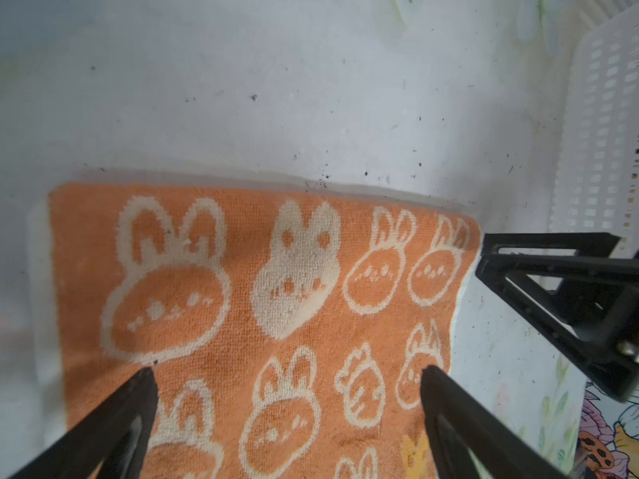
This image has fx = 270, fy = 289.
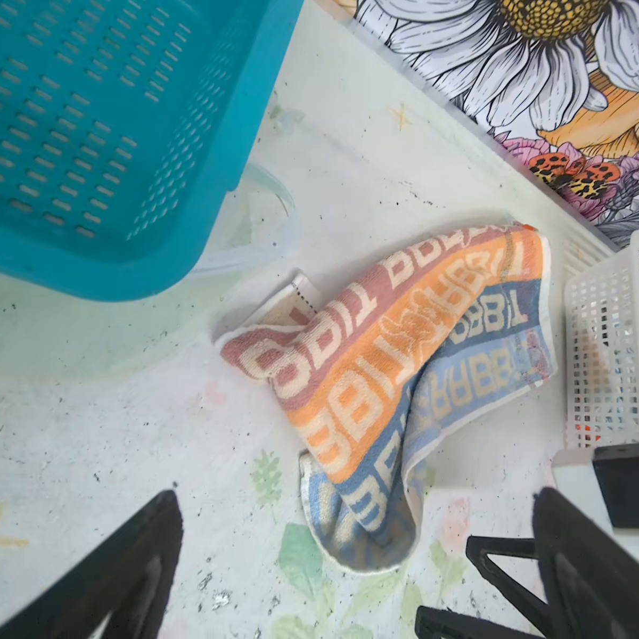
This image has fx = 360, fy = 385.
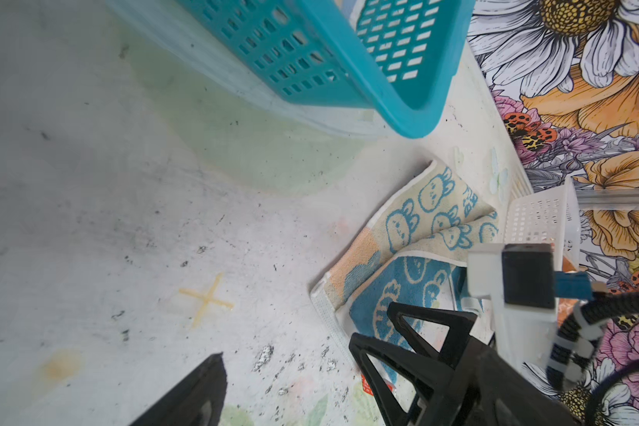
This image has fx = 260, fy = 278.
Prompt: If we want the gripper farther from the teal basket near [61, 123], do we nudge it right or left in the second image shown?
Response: right

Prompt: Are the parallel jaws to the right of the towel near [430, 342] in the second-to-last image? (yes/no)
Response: no

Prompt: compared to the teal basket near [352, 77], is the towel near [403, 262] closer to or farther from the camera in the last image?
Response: farther

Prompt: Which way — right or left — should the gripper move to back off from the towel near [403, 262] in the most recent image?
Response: left

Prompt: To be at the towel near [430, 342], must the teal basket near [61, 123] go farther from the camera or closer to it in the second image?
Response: farther

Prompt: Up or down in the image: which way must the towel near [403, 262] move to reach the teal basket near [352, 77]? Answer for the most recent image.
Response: up

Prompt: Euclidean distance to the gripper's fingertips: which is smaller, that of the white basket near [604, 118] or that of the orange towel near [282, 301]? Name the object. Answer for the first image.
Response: the orange towel

